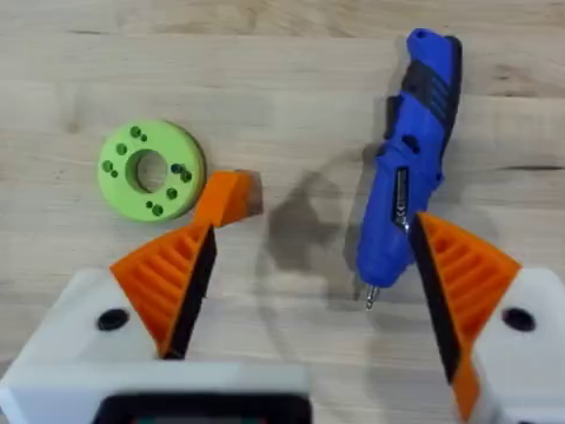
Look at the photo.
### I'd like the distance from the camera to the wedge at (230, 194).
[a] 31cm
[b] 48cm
[a] 31cm

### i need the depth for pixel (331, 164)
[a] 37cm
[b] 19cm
[a] 37cm

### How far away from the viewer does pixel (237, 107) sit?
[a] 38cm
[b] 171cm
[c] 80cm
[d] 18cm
[a] 38cm

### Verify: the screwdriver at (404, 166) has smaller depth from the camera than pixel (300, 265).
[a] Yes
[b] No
[a] Yes

